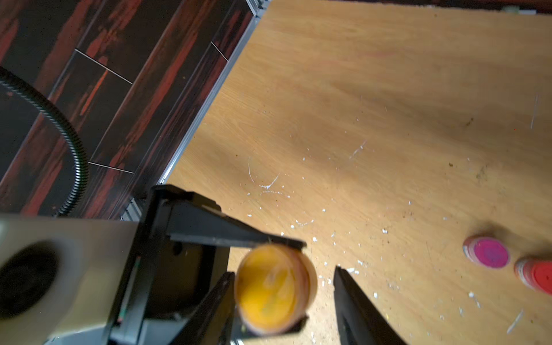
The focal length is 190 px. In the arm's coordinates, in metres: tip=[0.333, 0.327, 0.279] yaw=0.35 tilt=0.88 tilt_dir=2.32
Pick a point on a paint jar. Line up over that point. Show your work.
Paint jar: at (273, 294)
Spot straight below the gripper: (280, 280)
Gap right in the picture ≈ 0.003 m
Gap up in the picture ≈ -0.002 m
Picture right, in the arm's axes = (cos(yaw), sin(yaw)) = (cos(0.35), sin(0.35)) = (0.939, 0.343)
Picture up, in the arm's axes = (-sin(yaw), cos(yaw)) = (-0.343, 0.939)
Move = gap right * picture right + gap up * picture up = 0.003 * (0.939, 0.343) + (-0.002) * (-0.343, 0.939) = (0.004, -0.001) m
Target = tip + move = (0.333, 0.327) + (0.004, -0.001) = (0.337, 0.326) m
Length of the move = sqrt(0.004^2 + (-0.001)^2) = 0.004 m
Lined up before the move (within 0.02 m)? 0.004 < 0.02, so yes
